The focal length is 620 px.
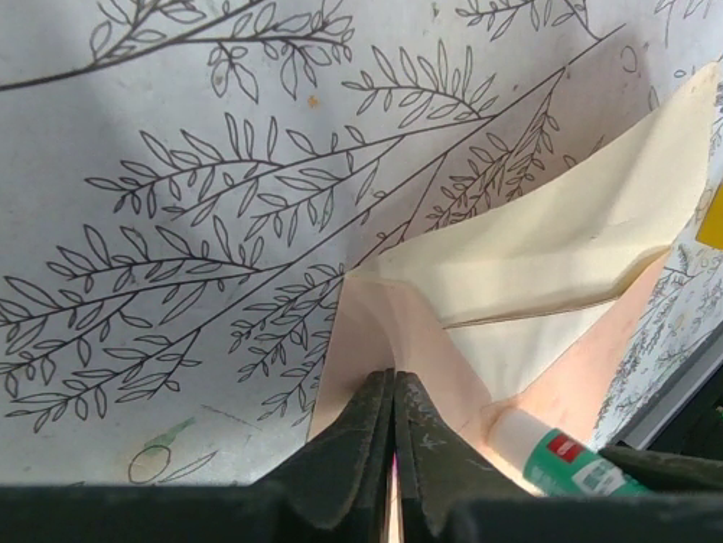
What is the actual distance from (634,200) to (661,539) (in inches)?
7.24

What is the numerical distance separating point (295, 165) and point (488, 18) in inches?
1.99

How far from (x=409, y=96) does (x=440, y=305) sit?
0.06 m

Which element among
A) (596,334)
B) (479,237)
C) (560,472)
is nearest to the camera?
(479,237)

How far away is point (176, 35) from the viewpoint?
8.8cm

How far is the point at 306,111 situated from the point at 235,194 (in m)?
0.02

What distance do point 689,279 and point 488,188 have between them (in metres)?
0.17

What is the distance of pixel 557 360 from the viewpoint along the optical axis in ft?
0.69

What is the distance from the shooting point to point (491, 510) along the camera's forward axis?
0.03 meters

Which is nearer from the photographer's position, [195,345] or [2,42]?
[2,42]

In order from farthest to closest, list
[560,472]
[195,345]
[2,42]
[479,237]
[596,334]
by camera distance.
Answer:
[596,334]
[560,472]
[479,237]
[195,345]
[2,42]

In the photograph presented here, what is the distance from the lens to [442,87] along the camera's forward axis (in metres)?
0.12

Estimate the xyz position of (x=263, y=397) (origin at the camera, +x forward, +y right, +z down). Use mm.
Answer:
(128, -20, 26)

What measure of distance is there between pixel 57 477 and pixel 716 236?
247 millimetres

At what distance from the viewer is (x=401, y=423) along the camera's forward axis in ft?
0.35

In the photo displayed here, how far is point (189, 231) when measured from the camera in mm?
102

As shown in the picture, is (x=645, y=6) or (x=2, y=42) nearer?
(x=2, y=42)

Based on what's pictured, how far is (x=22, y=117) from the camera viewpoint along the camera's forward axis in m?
0.08

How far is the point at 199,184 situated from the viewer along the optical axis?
0.10 metres

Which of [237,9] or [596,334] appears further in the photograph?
[596,334]

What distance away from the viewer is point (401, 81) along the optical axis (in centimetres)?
11.7

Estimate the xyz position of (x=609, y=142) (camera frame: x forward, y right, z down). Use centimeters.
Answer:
(17.4, 7.0, -3.7)

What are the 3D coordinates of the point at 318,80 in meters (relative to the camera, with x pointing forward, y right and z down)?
(0.105, -0.007, -0.032)
